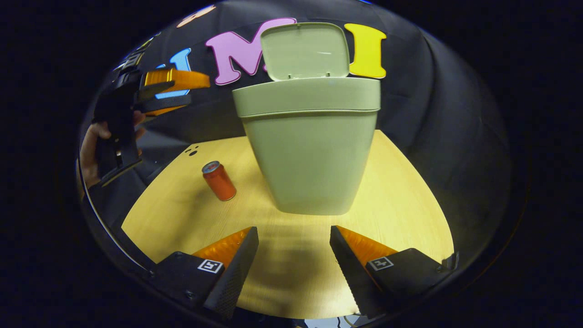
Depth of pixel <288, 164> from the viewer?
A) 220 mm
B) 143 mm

A) 220 mm

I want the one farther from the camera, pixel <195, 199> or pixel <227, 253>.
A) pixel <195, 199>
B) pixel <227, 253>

A) pixel <195, 199>

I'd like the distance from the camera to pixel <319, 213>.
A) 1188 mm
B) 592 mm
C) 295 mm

C) 295 mm

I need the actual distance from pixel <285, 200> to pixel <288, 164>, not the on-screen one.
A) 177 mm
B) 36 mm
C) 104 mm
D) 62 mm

C) 104 mm

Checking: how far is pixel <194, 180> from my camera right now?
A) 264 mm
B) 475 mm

B) 475 mm

